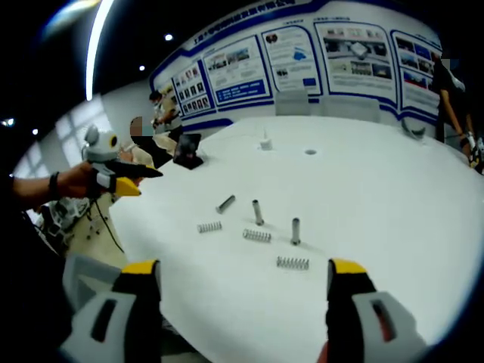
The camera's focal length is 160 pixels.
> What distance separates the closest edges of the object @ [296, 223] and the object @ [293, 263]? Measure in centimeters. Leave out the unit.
2.7
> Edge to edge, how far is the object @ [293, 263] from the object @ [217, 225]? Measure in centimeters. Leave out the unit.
14.2
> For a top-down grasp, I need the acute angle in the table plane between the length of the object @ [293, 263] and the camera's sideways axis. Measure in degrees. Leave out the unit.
19
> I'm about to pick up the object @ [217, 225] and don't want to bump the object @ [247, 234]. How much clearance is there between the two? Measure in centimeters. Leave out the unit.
5.4
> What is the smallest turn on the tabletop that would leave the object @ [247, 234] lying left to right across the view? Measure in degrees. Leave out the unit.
24
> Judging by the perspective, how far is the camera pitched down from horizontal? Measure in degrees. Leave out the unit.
32
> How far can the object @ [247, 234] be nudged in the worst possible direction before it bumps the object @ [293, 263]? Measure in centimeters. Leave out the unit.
4.5
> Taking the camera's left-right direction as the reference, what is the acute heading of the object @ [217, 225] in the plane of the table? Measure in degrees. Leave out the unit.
5
